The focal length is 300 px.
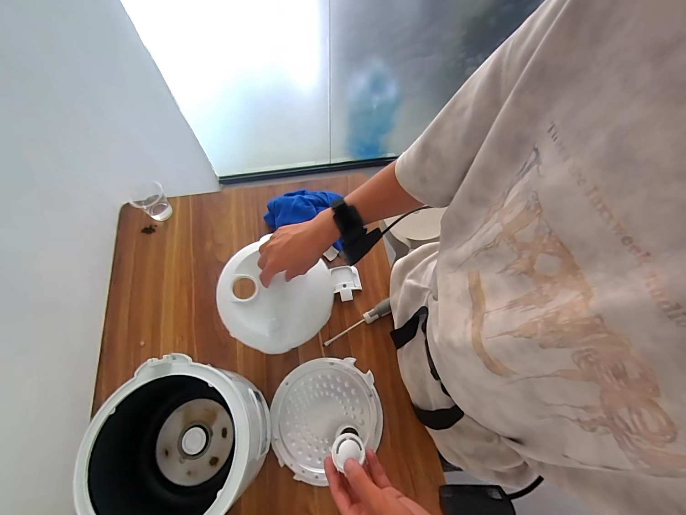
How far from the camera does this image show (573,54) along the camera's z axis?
200 millimetres

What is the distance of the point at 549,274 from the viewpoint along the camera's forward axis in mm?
234

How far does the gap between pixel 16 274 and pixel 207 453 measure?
0.50 m

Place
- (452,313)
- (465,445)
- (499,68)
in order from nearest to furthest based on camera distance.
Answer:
(499,68), (452,313), (465,445)

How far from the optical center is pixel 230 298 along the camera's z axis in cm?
51.3

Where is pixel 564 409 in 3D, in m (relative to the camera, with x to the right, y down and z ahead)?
(0.183, 0.125, 0.249)

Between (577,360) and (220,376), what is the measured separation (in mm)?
405

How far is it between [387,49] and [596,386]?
1.27 meters

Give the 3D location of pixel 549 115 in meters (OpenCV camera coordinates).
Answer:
(0.154, -0.106, 0.226)

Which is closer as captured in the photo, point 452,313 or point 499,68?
point 499,68

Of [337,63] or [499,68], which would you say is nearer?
[499,68]

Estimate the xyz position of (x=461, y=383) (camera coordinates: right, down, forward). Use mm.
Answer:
(130, 138, 332)

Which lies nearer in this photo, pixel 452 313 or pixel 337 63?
pixel 452 313

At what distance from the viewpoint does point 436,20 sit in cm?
107.2

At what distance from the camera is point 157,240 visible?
2.301 feet

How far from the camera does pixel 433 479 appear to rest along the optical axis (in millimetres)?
518

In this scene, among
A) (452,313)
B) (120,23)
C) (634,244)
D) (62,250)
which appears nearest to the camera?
(634,244)

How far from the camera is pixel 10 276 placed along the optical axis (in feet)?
1.84

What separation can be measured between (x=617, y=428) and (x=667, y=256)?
12.4 centimetres

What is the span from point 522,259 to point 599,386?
10.5 cm

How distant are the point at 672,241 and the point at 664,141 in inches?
2.15

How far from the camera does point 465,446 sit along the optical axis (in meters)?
0.45

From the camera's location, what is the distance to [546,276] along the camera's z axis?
0.24 meters
